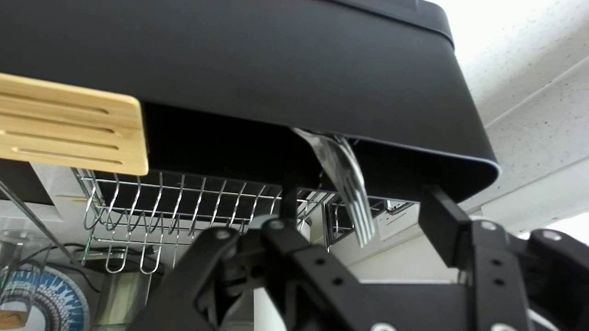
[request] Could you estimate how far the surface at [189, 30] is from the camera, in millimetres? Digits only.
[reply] 153
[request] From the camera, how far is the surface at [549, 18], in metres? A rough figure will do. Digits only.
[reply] 0.33
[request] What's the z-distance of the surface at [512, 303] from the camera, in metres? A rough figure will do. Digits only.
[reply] 0.08
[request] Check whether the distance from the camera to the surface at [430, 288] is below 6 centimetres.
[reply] No
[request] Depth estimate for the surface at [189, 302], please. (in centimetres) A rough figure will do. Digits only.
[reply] 8
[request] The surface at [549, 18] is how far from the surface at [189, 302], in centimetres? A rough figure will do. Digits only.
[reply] 41
